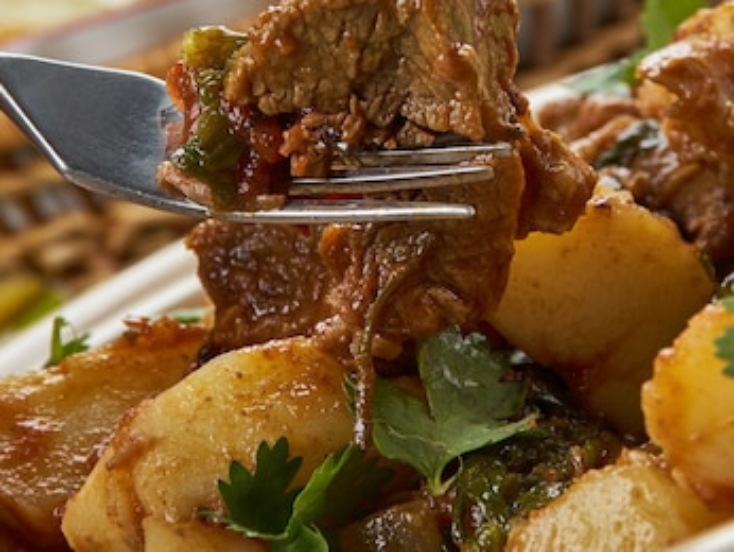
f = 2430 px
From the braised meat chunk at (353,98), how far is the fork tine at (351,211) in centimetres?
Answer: 1.8 cm or so.
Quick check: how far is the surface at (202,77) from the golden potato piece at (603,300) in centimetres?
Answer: Approximately 7.6 cm.
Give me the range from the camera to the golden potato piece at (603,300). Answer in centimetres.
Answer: 40.3 cm from the camera.
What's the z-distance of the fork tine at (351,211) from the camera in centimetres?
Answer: About 38.1 cm.
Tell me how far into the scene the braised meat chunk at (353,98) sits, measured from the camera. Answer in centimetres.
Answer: Close to 37.6 cm.
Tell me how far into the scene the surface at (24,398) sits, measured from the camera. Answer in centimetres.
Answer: 42.6 cm or so.
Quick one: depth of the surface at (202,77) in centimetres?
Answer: About 39.2 cm.
